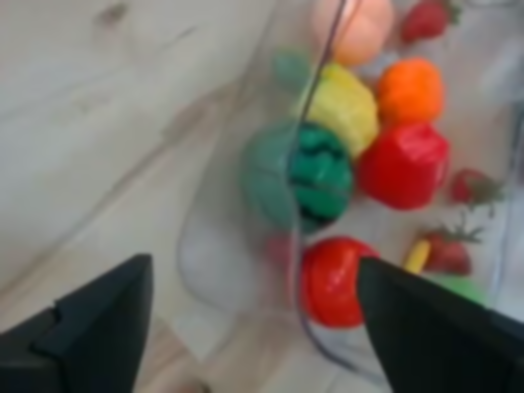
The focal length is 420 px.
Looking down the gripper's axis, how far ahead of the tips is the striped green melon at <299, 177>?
Approx. 10.0 cm.

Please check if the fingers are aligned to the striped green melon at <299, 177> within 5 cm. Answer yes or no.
Yes.

